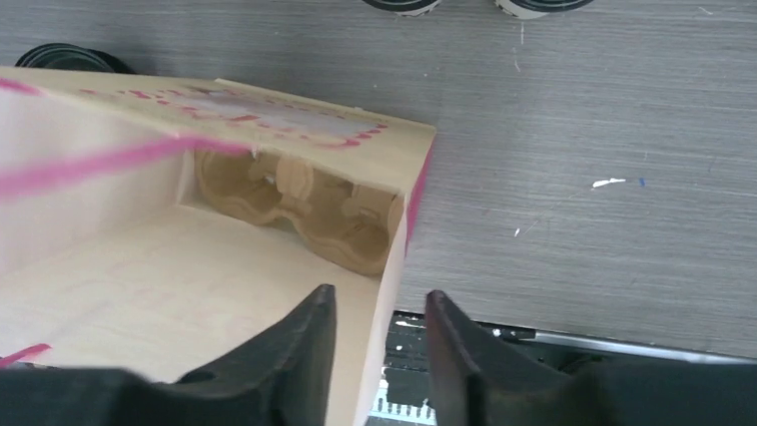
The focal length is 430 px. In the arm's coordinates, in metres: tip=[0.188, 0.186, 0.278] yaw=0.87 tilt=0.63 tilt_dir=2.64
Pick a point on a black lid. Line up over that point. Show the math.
Black lid: at (52, 55)
Spot straight below the gripper: (424, 193)
Error right in the picture ~ -0.306 m
Error up in the picture ~ 0.118 m
Picture right, in the arm's axes = (cos(yaw), sin(yaw)) = (cos(0.87), sin(0.87)) = (0.645, 0.764)
Picture up, in the arm's axes = (-sin(yaw), cos(yaw)) = (-0.764, 0.645)
Move = error right * picture right + error up * picture up = -0.306 * (0.645, 0.764) + 0.118 * (-0.764, 0.645) = (-0.288, -0.158) m
Goal = tip + move = (0.188, 0.186) + (-0.288, -0.158) = (-0.100, 0.028) m
Length of the move = sqrt((-0.288)**2 + (-0.158)**2) = 0.328 m
Already lined up (within 0.02 m)? 0.328 >= 0.02, so no
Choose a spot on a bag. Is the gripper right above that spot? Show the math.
Bag: at (182, 197)
Spot straight below the gripper: (424, 193)
Error right in the picture ~ -0.188 m
Error up in the picture ~ 0.005 m
Picture right, in the arm's axes = (cos(yaw), sin(yaw)) = (cos(0.87), sin(0.87)) = (0.645, 0.764)
Picture up, in the arm's axes = (-sin(yaw), cos(yaw)) = (-0.764, 0.645)
Move = error right * picture right + error up * picture up = -0.188 * (0.645, 0.764) + 0.005 * (-0.764, 0.645) = (-0.125, -0.140) m
Goal = tip + move = (0.188, 0.186) + (-0.125, -0.140) = (0.063, 0.046) m
Length of the move = sqrt((-0.125)**2 + (-0.140)**2) = 0.188 m
Lined up (within 0.02 m)? 0.188 >= 0.02, so no
